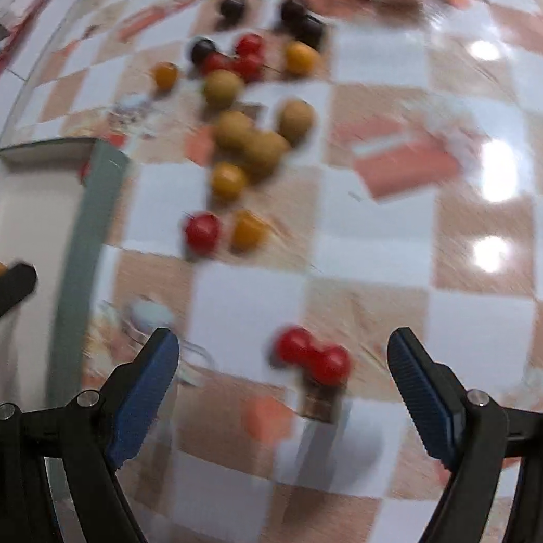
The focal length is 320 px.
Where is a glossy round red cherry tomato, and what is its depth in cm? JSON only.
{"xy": [294, 345], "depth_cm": 15.3}
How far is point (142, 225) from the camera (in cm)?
20.5
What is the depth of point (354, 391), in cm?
15.5
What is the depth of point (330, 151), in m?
0.183
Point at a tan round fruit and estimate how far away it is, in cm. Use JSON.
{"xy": [296, 115], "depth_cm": 17.0}
